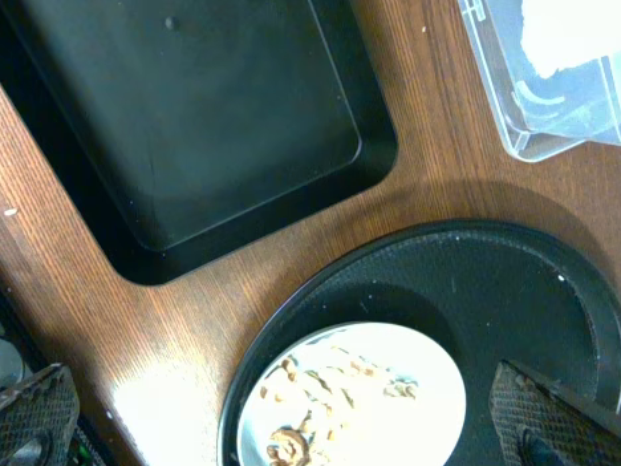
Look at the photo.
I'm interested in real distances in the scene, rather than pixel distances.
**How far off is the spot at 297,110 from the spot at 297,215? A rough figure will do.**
Approx. 0.07 metres.

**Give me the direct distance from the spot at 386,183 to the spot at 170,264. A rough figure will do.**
Approx. 0.16 metres.

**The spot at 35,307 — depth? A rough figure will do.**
Approx. 0.28 metres.

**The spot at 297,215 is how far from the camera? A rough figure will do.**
Approx. 0.29 metres.

